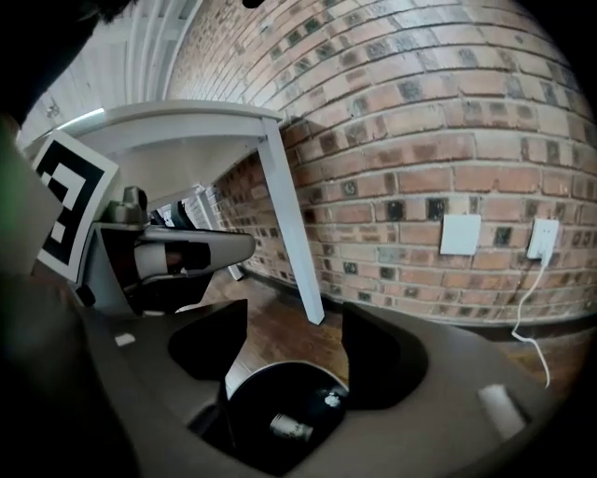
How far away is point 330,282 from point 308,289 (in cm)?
10.0

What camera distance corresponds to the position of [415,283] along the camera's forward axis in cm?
29.3

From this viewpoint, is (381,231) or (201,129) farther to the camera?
(381,231)

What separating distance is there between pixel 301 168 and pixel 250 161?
0.24 meters

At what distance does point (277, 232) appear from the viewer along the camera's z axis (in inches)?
22.12

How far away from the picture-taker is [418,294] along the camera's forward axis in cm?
29.5

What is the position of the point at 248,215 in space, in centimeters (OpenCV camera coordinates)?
(-23.0, -9.5, 64.5)

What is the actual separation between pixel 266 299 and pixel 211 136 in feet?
2.43

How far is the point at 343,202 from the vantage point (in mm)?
343

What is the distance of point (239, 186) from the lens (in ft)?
1.96

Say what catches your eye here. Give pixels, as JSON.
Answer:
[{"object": "black round trash bin", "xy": [245, 393]}, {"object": "small white paper cup", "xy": [291, 428]}]

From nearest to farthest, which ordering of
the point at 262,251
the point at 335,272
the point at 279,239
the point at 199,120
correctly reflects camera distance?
the point at 199,120
the point at 335,272
the point at 279,239
the point at 262,251

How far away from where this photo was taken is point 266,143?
0.30 metres

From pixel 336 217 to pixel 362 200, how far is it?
8.7cm

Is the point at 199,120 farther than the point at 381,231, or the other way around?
the point at 381,231

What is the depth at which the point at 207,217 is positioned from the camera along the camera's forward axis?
2.713ft

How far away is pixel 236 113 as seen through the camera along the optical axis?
224 millimetres

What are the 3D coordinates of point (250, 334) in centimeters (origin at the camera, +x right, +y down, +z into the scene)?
(-20.9, 44.8, 53.9)
